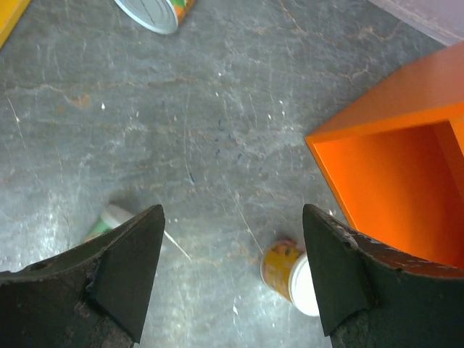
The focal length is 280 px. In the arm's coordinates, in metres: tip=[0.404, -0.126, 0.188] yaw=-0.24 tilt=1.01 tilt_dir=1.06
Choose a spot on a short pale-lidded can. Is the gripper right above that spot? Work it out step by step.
Short pale-lidded can: pixel (160, 16)
Spot straight below the gripper: (170, 201)
Offset right in the picture: about -0.021 m
Offset up in the picture: about 0.178 m
Picture right, in the arm's axes = (cos(yaw), sin(yaw)) = (cos(-0.24), sin(-0.24)) = (0.971, -0.238)
Picture up, in the arm's axes = (-sin(yaw), cos(yaw)) = (0.238, 0.971)
Move = offset right * picture right + offset up * picture up = -0.021 * (0.971, -0.238) + 0.178 * (0.238, 0.971) = (0.022, 0.178) m
Goal = tip + move = (0.404, -0.126) + (0.022, 0.178) = (0.426, 0.052) m
Length of the move = sqrt(0.022^2 + 0.178^2) = 0.179 m
Lined up (within 0.02 m)? 0.179 >= 0.02, so no
